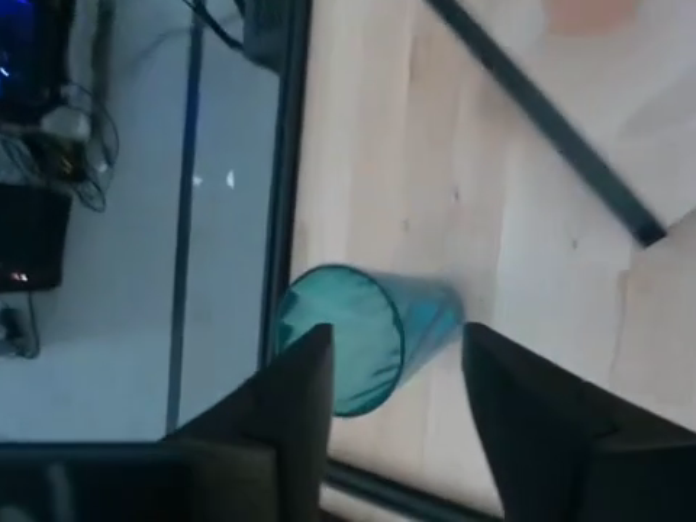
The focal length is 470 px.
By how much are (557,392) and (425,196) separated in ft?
1.134

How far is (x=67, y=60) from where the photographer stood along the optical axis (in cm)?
195.8

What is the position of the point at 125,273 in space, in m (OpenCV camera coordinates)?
(-0.912, 0.051, 1.937)

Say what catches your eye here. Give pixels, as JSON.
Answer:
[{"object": "tumbler", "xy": [357, 337]}]

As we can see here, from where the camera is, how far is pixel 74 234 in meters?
2.128

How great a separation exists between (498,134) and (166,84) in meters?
1.764

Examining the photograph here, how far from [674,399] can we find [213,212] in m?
1.564

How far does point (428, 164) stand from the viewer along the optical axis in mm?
405

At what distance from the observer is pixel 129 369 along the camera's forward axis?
75.35 inches

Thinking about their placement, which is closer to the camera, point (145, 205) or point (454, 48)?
point (454, 48)

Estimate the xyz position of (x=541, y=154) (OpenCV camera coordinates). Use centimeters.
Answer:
(14.9, -8.2, 35.8)

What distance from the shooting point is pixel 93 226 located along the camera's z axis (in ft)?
6.733

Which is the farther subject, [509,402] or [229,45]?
[229,45]

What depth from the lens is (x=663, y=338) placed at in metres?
0.317

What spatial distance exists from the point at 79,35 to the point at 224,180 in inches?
39.35

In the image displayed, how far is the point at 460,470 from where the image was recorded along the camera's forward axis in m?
0.385

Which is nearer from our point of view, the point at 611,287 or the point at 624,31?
the point at 624,31

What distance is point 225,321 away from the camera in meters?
1.651
